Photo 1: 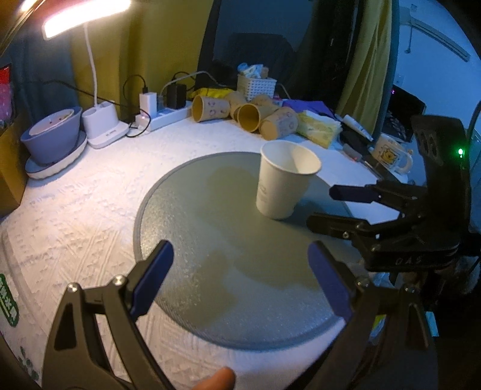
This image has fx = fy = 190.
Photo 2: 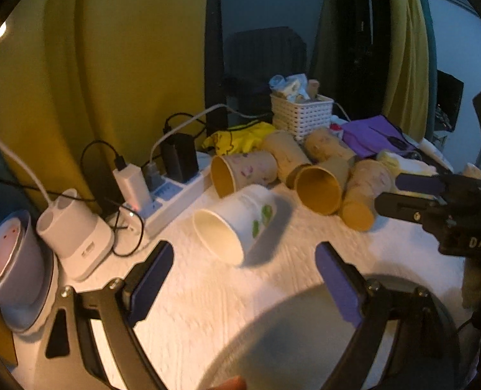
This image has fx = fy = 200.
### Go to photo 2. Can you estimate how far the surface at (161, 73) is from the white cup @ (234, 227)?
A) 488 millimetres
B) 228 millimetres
B

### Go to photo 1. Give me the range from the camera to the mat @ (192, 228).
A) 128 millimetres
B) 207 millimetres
B

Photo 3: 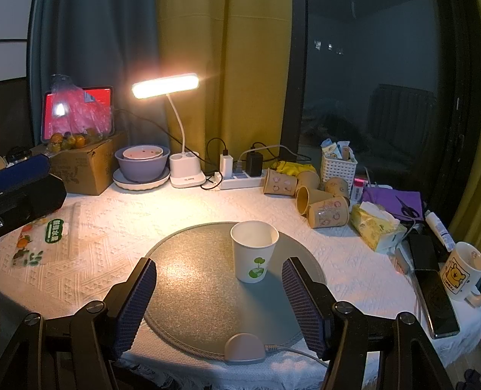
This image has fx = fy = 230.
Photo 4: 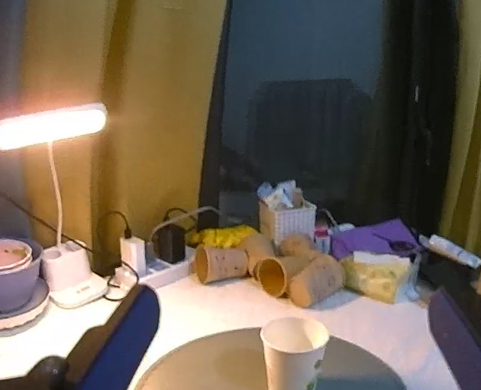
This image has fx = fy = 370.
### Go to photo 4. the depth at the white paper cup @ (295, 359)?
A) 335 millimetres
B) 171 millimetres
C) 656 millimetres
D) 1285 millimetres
A

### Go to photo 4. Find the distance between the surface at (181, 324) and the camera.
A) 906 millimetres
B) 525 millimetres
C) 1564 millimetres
B

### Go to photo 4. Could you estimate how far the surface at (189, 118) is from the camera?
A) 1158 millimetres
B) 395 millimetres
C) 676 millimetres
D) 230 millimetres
C

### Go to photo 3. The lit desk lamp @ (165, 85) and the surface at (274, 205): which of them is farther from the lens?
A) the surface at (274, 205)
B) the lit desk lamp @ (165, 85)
A

